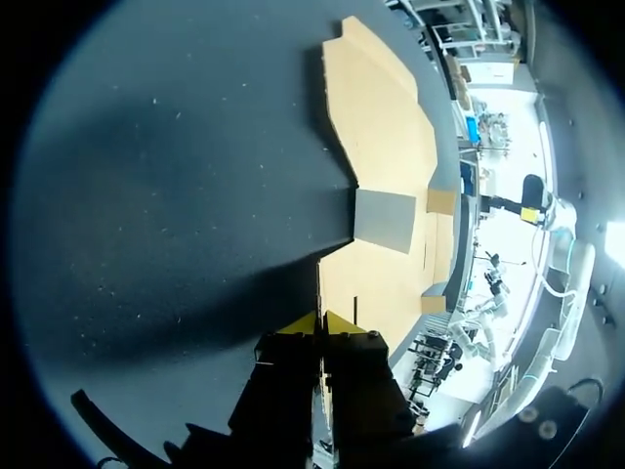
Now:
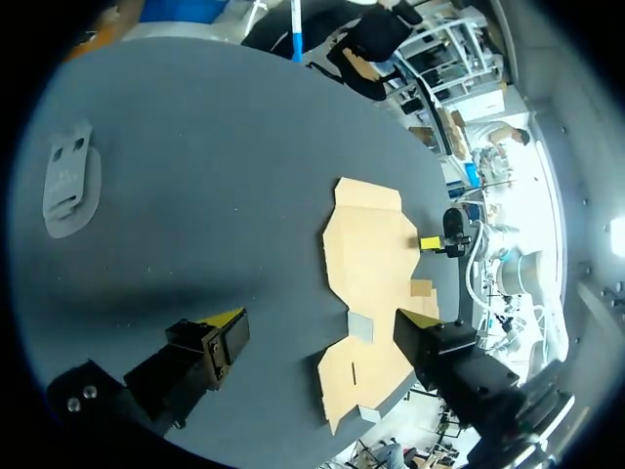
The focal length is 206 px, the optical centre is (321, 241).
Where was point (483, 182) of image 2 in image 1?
[479, 144]
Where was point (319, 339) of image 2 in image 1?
[302, 235]
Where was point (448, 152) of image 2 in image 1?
[452, 97]
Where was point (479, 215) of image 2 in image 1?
[470, 175]
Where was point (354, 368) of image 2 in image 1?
[357, 307]
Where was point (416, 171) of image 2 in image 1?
[429, 81]
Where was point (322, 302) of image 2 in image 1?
[312, 157]
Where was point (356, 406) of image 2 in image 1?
hidden
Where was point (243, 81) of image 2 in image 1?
out of view
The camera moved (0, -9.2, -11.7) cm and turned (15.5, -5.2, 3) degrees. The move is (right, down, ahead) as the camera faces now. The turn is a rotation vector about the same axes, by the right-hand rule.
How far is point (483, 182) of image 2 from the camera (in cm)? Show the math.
In image 1: (479, 144)
Lens distortion: too large to triangulate
Estimated depth ≈ 331.2 cm
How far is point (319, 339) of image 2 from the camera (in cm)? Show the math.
In image 1: (302, 235)
Lens distortion: too large to triangulate
Estimated depth ≈ 22.9 cm
